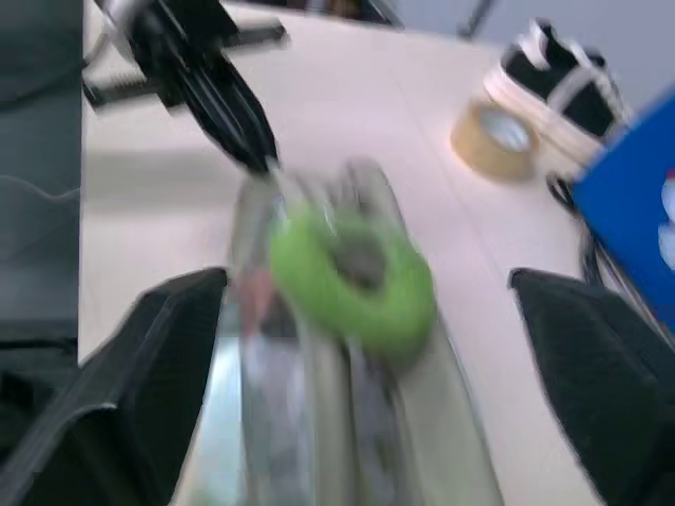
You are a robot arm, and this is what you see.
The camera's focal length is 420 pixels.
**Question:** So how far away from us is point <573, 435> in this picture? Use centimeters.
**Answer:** around 7.7 centimeters

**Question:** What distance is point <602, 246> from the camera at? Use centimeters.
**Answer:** around 43.0 centimeters

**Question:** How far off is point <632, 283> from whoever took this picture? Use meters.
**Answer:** around 0.391 meters

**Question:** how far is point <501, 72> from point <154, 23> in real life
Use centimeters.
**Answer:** around 47.6 centimeters

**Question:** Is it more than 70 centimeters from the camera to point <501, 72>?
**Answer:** nope

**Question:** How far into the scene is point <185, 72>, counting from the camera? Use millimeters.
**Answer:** around 202 millimeters

